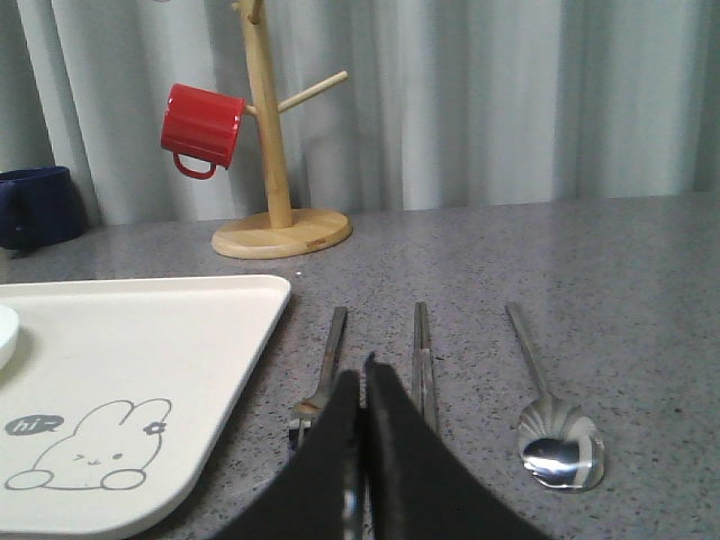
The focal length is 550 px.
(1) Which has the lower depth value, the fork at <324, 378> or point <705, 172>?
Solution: The fork at <324, 378>
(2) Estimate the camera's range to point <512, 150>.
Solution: 64.3 cm
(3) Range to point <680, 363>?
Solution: 31.7 cm
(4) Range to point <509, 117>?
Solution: 63.1 cm
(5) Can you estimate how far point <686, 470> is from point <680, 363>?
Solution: 9.3 cm
